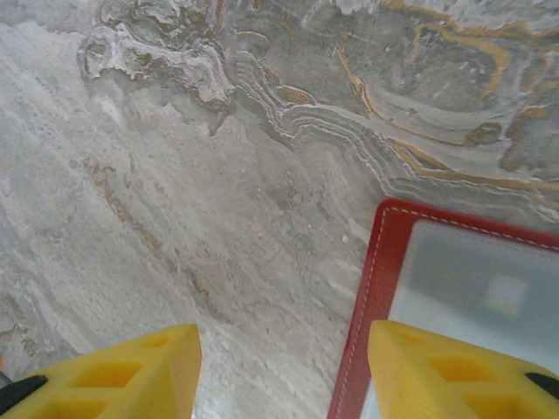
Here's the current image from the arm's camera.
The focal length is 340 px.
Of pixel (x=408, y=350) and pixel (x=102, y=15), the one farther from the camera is pixel (x=102, y=15).
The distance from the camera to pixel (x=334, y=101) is 0.122 m.
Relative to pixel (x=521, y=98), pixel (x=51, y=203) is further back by 0.125 m.
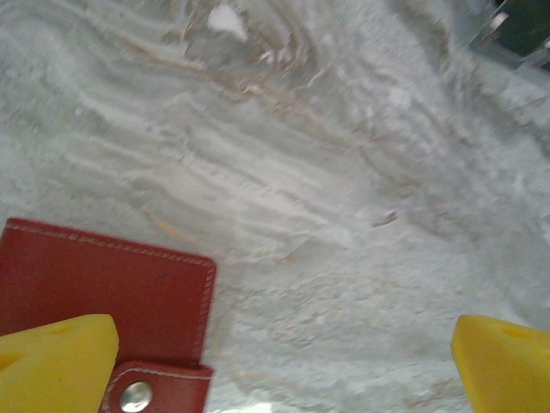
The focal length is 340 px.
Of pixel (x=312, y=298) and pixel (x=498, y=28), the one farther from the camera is pixel (x=498, y=28).
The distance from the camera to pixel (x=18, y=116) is 0.124 m.
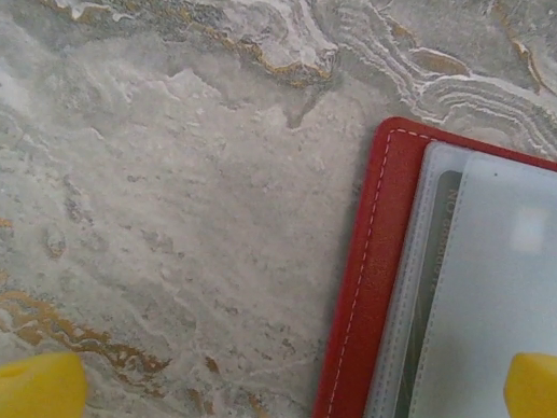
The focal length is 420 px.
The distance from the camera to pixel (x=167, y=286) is 0.102 m.
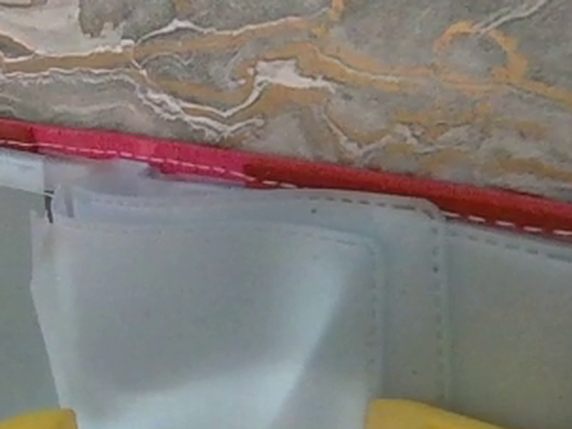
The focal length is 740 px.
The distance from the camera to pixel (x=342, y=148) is 0.093 m.
